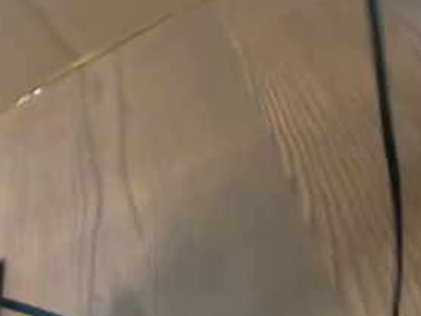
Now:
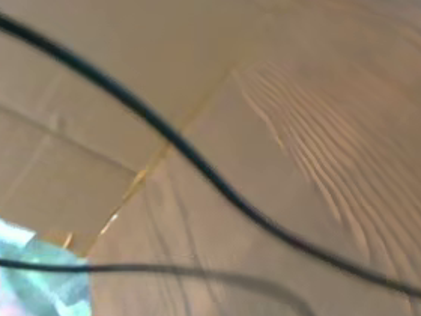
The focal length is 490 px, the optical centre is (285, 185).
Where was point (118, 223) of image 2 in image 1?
[39, 99]
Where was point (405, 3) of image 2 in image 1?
[415, 5]
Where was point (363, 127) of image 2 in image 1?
[339, 101]
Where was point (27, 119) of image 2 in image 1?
out of view
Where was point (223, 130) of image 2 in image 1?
[191, 49]
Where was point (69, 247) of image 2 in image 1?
out of view
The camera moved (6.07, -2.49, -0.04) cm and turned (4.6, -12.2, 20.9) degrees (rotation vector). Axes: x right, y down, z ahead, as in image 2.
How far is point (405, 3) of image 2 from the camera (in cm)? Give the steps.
Same point in image 1: (415, 5)
Lens distortion: small
Corrected for the turn = (415, 5) rotated by (-4.6, 12.2, -20.9) degrees = (455, -17)
Shift in x = 455 − 405 = 50 px
Pixels from centre = 455 − 285 = 170 px
Depth = (focal length × move right − pixels from centre × move ahead) / shift = (490 × 6.07 − 170 × (-0.04)) / 50 = (2974.3 − (-6.8)) / 50 = 2981.1 / 50 = 59.6 cm
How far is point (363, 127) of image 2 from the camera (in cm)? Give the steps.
Same point in image 1: (339, 101)
Lens distortion: small
Corrected for the turn = (339, 101) rotated by (-4.6, 12.2, -20.9) degrees = (417, 104)
Shift in x = 417 − 363 = 54 px
Pixels from centre = 417 − 285 = 132 px
Depth = (focal length × move right − pixels from centre × move ahead) / shift = (490 × 6.07 − 132 × (-0.04)) / 54 = (2974.3 − (-5.28)) / 54 = 2979.58 / 54 = 55.2 cm
